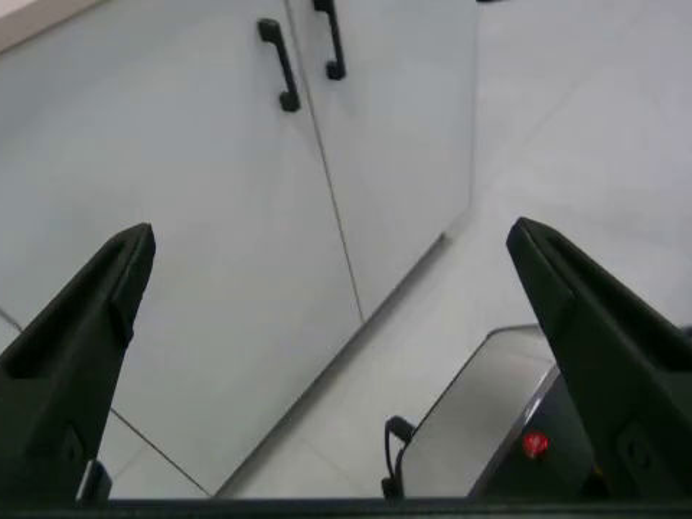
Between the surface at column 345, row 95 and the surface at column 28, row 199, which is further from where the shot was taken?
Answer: surface at column 345, row 95
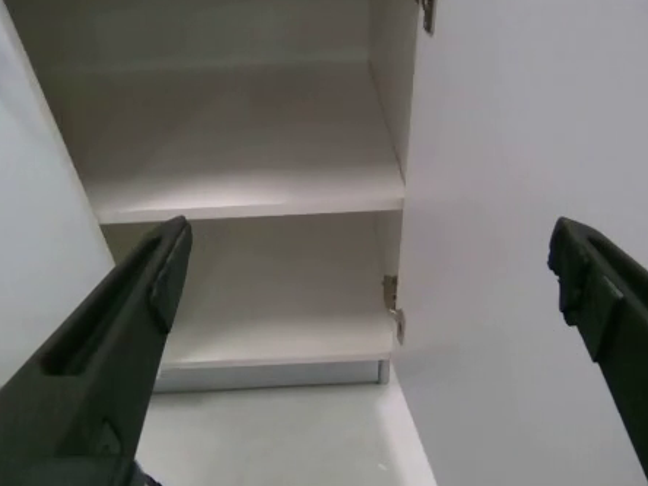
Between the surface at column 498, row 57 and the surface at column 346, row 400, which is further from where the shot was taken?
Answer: surface at column 346, row 400
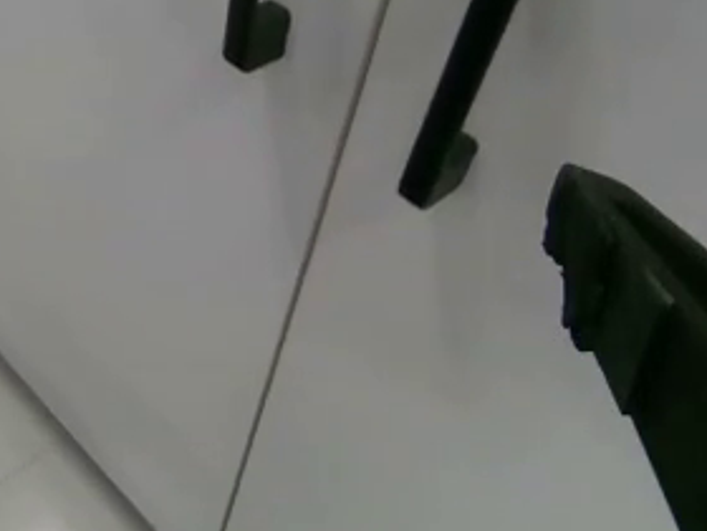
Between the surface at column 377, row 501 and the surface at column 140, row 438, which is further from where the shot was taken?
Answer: surface at column 140, row 438
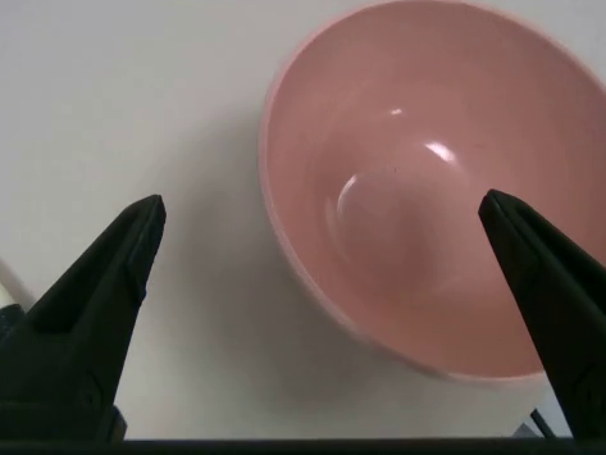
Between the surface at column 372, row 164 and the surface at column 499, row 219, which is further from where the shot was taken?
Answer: surface at column 372, row 164
